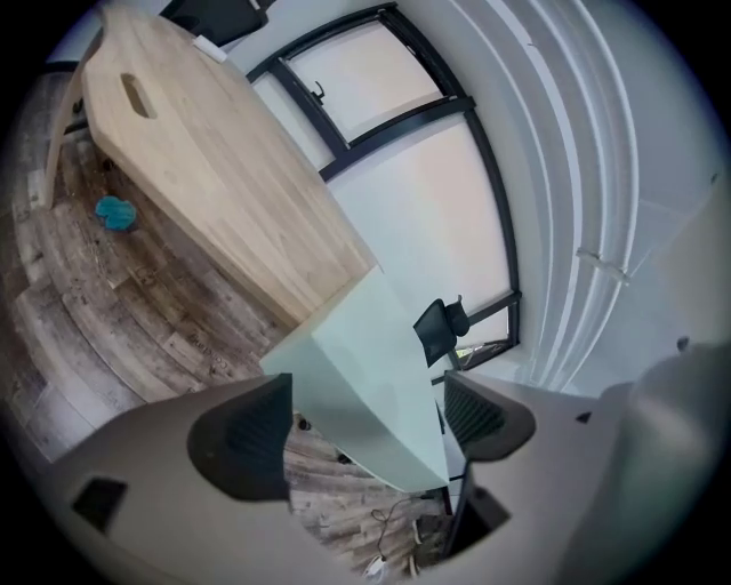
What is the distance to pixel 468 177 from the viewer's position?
0.888 meters

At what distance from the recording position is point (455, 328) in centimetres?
108.3

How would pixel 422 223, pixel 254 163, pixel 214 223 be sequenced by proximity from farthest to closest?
pixel 422 223, pixel 254 163, pixel 214 223

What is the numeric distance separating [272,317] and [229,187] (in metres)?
0.145

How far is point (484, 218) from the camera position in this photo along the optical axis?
1022 mm

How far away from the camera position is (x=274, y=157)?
282mm

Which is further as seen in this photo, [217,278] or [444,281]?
[444,281]

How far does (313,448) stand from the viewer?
0.698 metres

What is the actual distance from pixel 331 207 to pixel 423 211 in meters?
0.721

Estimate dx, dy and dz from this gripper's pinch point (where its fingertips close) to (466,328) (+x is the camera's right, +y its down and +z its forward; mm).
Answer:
(699, 208, 994)

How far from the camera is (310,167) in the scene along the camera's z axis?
54.1 centimetres

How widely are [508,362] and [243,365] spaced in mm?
2432

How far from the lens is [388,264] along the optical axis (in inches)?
46.87

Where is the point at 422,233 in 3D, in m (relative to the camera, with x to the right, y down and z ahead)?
(0.370, -0.384, 1.082)

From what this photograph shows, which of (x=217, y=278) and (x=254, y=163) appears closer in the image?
(x=254, y=163)

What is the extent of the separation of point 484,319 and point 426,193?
1.331m

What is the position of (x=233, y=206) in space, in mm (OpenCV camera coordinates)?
(-131, -85, 136)

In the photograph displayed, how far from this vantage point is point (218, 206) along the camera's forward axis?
0.386ft

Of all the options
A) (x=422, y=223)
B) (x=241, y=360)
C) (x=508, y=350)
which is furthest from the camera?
(x=508, y=350)

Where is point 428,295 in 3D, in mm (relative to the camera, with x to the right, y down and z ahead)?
(503, 31, 1337)

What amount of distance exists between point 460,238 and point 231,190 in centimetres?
128.2

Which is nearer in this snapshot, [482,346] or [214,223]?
[214,223]

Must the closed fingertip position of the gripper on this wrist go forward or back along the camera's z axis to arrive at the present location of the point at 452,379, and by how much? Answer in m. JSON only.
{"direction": "back", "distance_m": 0.039}

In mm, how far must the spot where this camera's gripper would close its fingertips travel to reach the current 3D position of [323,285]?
154

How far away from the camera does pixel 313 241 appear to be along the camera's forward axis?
27.3 centimetres

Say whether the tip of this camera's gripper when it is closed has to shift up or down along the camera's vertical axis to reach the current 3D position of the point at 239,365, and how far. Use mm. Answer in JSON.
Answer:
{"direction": "down", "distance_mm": 274}

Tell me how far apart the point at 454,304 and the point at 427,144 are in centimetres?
98.1
